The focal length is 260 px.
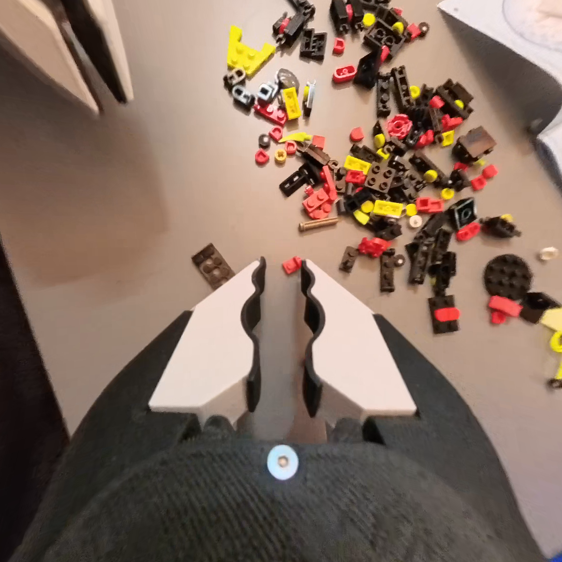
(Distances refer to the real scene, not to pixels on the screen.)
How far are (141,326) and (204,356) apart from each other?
0.105 m

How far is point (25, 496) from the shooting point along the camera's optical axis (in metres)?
0.133

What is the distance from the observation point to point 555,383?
16.6 centimetres

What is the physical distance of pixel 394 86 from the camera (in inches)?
6.93

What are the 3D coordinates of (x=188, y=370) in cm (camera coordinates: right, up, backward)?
(-2.6, -2.5, -7.2)

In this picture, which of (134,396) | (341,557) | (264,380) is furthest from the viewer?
(264,380)

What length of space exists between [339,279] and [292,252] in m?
0.035

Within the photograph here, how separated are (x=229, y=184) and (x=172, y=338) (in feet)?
0.383

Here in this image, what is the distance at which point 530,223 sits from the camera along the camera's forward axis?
0.177m

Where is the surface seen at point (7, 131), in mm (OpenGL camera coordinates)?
(-167, 91, -161)

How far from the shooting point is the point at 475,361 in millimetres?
169

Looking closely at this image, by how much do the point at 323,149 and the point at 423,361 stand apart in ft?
0.488

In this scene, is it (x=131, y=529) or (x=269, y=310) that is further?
(x=269, y=310)

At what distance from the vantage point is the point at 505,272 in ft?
0.555

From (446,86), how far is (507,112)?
50mm

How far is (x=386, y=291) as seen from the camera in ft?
0.546

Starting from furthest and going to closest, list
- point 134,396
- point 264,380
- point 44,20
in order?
1. point 264,380
2. point 44,20
3. point 134,396

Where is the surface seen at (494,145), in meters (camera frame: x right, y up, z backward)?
(0.137, 0.087, -0.165)

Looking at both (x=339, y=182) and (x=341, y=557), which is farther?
(x=339, y=182)

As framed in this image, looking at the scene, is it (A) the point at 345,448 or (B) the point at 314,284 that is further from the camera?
(B) the point at 314,284

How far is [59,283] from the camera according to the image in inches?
6.22

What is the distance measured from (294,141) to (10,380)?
0.212m

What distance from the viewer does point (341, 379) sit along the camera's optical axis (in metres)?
0.069
